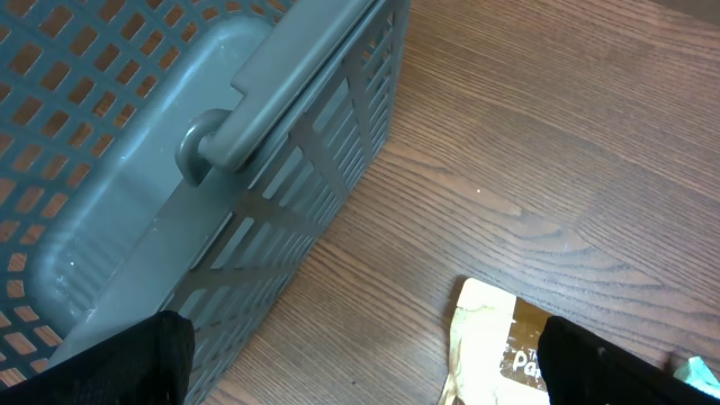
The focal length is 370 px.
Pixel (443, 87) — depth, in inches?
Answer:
I'd say 15.0 in.
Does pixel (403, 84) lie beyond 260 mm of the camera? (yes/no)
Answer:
yes
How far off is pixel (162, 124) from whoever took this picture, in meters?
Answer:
Around 0.387 m.
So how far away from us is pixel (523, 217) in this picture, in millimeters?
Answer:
The depth is 345 mm.
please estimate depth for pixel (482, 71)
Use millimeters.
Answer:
Maybe 379 mm.
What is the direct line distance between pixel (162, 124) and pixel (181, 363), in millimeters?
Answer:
Roughly 358 mm in a straight line.
